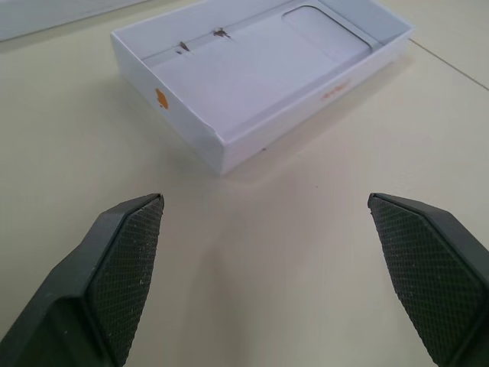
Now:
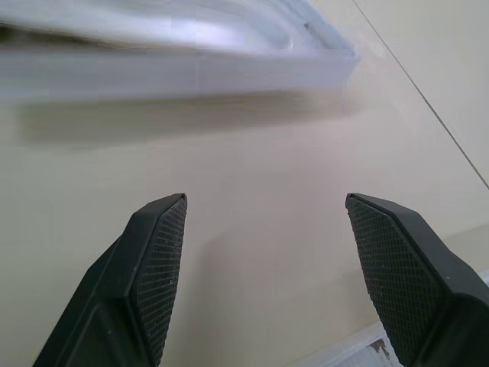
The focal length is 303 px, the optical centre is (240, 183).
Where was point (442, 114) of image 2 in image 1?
out of view
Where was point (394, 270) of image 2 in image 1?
on the gripper
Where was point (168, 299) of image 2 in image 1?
on the gripper
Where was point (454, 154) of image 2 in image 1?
out of view
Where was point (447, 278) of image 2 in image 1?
on the gripper
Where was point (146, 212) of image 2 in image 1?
on the gripper
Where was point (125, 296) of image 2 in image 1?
on the gripper
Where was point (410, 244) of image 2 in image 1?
on the gripper
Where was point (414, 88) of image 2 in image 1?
out of view
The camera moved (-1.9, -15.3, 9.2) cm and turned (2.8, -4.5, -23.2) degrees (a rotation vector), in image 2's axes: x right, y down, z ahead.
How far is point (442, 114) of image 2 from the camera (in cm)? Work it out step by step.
Same point in image 1: out of view, so can't triangulate
Estimated depth ≈ 23.0 cm
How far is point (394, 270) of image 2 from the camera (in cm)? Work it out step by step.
Same point in image 1: it moves with the camera, so can't triangulate
Estimated depth ≈ 7.1 cm
